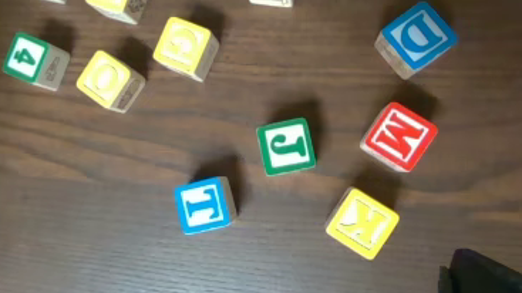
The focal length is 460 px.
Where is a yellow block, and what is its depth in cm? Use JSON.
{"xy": [363, 222], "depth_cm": 26.0}
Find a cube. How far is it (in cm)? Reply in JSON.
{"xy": [417, 37], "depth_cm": 26.0}
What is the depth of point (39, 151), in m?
0.35
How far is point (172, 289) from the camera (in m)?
0.31
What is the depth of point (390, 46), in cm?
26.6
